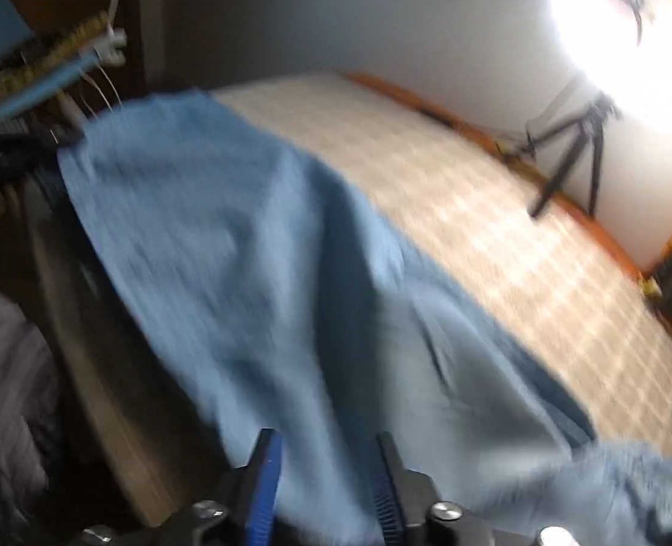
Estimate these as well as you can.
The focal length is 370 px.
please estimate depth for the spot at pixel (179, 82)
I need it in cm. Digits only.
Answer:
121.7
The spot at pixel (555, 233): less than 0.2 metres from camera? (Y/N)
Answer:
N
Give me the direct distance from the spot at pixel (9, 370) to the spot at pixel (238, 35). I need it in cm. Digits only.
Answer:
101.0
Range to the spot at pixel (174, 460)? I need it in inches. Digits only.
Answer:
6.8
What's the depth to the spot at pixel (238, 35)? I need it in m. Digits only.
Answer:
0.862
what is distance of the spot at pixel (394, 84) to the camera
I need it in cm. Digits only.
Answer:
62.2
